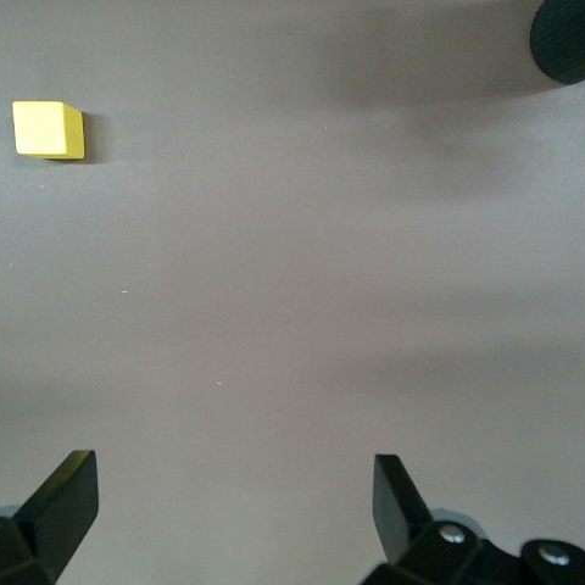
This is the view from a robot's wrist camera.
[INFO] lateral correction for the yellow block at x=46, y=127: Left.
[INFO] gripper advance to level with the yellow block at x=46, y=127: 31.3 centimetres.
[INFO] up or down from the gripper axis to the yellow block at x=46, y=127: Up.
